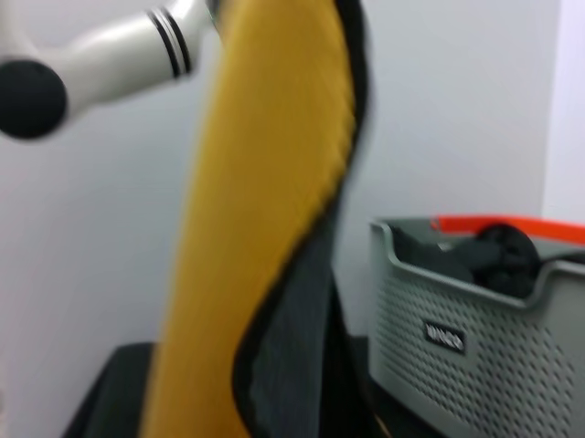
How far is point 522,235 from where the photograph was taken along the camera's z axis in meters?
0.723

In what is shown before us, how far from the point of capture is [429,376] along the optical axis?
55.5 cm

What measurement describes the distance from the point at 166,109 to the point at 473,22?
458 mm

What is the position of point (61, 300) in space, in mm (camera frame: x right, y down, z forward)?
(-320, 108, 754)

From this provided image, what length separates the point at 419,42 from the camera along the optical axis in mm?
798

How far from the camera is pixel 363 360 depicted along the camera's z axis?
73.2cm

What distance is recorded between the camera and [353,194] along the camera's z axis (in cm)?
81.6

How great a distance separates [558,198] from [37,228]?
0.742 meters

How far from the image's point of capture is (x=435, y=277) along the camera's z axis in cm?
52.9

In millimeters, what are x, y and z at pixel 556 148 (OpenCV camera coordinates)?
(391, -111, 849)

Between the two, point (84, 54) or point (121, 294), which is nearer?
point (84, 54)

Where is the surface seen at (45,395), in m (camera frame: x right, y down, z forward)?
(-0.348, 0.240, 0.767)

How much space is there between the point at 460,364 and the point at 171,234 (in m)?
0.430

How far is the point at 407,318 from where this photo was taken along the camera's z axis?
1.910ft

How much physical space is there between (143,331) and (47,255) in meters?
0.165

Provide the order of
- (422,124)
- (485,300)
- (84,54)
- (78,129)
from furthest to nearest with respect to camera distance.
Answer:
(422,124) → (78,129) → (485,300) → (84,54)

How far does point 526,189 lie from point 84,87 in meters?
0.686

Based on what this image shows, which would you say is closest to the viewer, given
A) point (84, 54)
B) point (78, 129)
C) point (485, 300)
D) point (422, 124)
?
point (84, 54)

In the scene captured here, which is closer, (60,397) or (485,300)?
(485,300)

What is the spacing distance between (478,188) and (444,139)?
0.096m

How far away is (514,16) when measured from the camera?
2.702ft

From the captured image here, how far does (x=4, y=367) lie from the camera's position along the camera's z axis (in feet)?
2.462

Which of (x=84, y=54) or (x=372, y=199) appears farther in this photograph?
(x=372, y=199)
